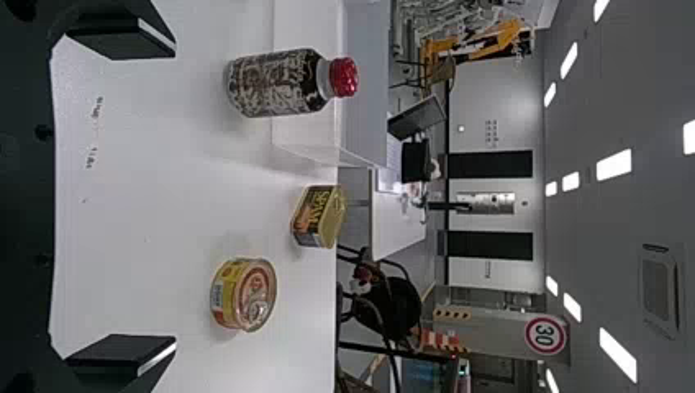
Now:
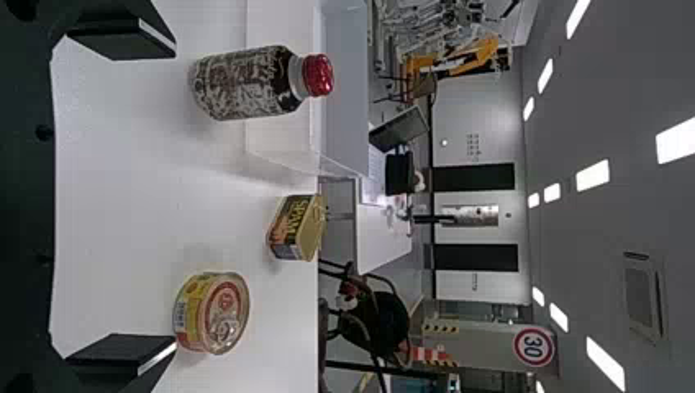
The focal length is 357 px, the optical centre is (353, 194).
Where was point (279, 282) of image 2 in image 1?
[302, 268]
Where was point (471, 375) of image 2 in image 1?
[480, 361]
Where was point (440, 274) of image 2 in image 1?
[453, 261]
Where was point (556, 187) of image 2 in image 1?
[575, 176]
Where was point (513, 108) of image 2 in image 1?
[534, 94]
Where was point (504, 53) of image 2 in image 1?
[526, 36]
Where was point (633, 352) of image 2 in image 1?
[647, 345]
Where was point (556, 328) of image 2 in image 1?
[569, 318]
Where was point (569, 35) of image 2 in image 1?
[597, 17]
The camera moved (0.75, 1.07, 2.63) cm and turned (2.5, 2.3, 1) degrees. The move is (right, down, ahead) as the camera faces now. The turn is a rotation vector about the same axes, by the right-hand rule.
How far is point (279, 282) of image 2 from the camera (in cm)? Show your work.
Same point in image 1: (302, 268)
Lens distortion: small
With the camera's turn undone = (302, 268) rotated by (-2.5, -2.3, -1) degrees = (288, 286)
Shift in x = 288 − 279 = 9 px, too small to triangulate
Depth by eye ≈ 50.8 cm
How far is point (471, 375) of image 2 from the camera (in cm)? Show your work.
Same point in image 1: (480, 361)
Lens distortion: small
With the camera's turn undone = (480, 361) rotated by (-2.5, -2.3, -1) degrees = (470, 376)
Shift in x = 470 − 471 = -1 px, too small to triangulate
Depth by eye ≈ 778.6 cm
